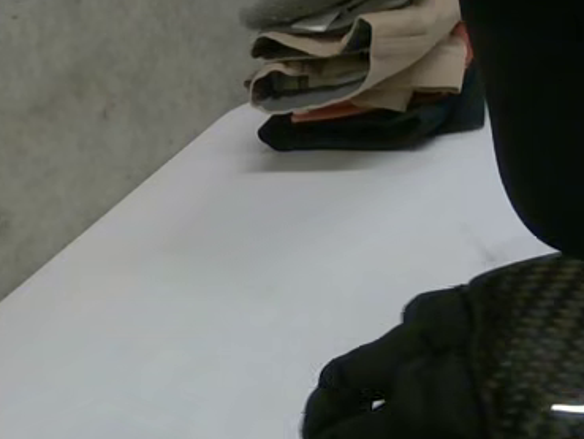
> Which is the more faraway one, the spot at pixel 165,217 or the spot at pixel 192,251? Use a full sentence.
Of the spot at pixel 165,217 and the spot at pixel 192,251, the one with the larger depth is the spot at pixel 165,217.
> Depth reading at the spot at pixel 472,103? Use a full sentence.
The estimated depth of the spot at pixel 472,103 from the camera is 57.3 centimetres.
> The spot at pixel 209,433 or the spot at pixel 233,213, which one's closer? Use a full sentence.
Looking at the spot at pixel 233,213 and the spot at pixel 209,433, what sits nearer the lens is the spot at pixel 209,433.
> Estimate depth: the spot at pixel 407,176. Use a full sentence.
The estimated depth of the spot at pixel 407,176 from the camera is 54.6 centimetres.
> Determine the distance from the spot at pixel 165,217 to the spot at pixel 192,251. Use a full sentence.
From the spot at pixel 165,217 to the spot at pixel 192,251 it is 11.4 centimetres.
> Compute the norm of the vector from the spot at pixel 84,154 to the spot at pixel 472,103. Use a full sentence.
A string stretched from the spot at pixel 84,154 to the spot at pixel 472,103 would measure 45.6 centimetres.
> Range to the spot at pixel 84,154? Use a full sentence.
From the viewpoint of this photo, the spot at pixel 84,154 is 75.1 centimetres away.
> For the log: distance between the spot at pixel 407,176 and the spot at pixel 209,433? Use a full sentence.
The spot at pixel 407,176 and the spot at pixel 209,433 are 28.2 centimetres apart.
